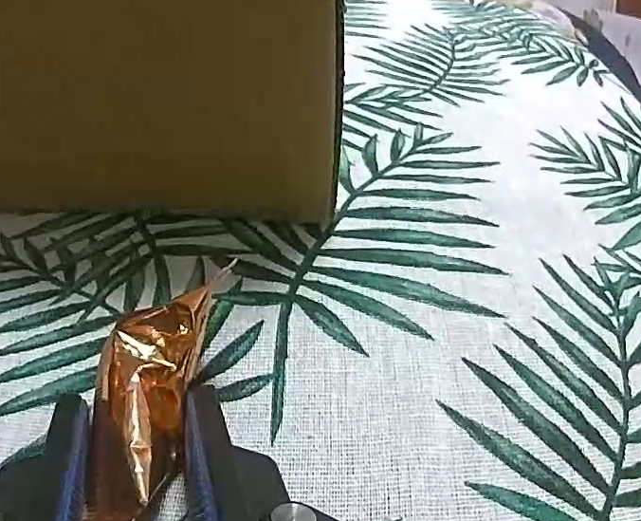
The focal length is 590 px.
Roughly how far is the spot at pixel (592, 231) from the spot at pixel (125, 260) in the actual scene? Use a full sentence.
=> Measured in 3D, the distance from the spot at pixel (592, 231) to the spot at pixel (125, 260) is 6.2 inches.
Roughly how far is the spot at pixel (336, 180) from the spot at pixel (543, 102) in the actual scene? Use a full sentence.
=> Measured in 3D, the distance from the spot at pixel (336, 180) to the spot at pixel (543, 102) is 5.9 inches.
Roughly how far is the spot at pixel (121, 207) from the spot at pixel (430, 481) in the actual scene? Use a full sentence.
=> Measured in 3D, the distance from the spot at pixel (121, 207) to the spot at pixel (430, 481) is 4.9 inches.
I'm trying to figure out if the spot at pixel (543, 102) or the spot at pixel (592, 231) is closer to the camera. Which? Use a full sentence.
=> In this photo, of the spot at pixel (543, 102) and the spot at pixel (592, 231), the one closer to the camera is the spot at pixel (592, 231).
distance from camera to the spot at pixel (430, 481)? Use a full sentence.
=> Relative to the camera, the spot at pixel (430, 481) sits at a depth of 4.7 inches.
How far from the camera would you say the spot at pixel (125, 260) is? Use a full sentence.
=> From the viewpoint of this photo, the spot at pixel (125, 260) is 6.5 inches away.
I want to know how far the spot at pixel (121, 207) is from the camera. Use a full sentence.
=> In this image, the depth of the spot at pixel (121, 207) is roughly 7.0 inches.
